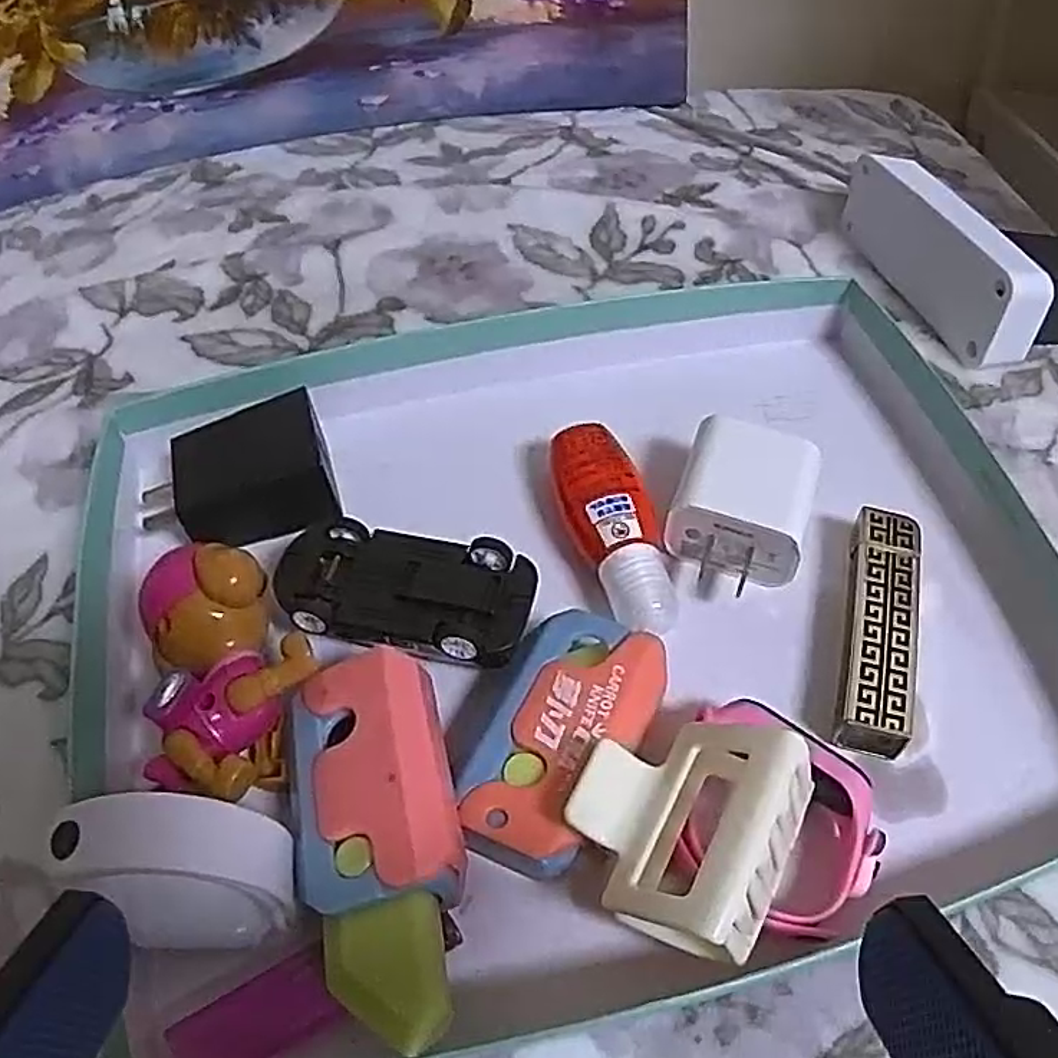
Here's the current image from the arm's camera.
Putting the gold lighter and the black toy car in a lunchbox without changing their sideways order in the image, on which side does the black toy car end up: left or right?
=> left
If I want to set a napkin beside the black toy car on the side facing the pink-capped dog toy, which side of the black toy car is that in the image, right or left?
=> left
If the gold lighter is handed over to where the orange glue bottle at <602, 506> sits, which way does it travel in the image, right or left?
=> left
